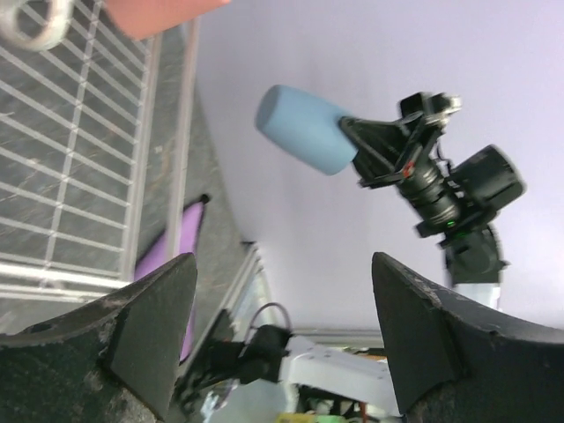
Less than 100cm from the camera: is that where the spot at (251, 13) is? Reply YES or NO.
YES.
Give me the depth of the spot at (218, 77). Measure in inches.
In camera coordinates, the spot at (218, 77) has a depth of 27.6in.
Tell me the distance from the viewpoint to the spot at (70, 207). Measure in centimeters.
Along the camera's viewing axis, the spot at (70, 207) is 36.7cm out.
